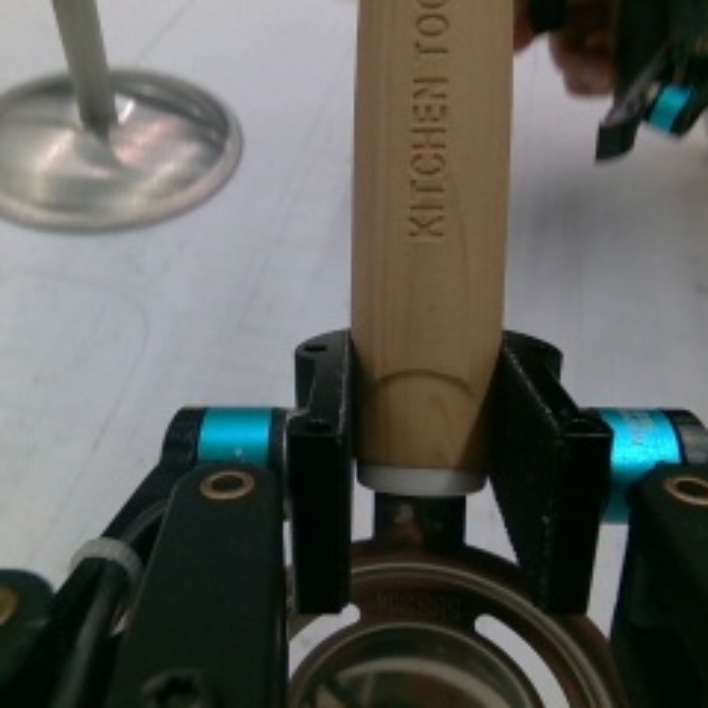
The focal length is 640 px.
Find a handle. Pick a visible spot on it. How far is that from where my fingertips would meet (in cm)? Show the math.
Where the fingertips would meet: at (414, 396), depth ≈ 11.4 cm
Handle: at (435, 42), depth ≈ 8.2 cm
Forward = object depth − fingertip depth = 8.2 − 11.4 = -3.2 cm
Right of the fingertips ≈ 0.0 cm
Down from the fingertips ≈ -4.7 cm
Distance = √(forward² + right² + down²) = √((-3.2)² + 0.0² + (-4.7)²) = 5.7 cm
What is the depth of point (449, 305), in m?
0.081
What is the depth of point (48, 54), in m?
0.400
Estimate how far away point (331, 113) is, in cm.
39.5
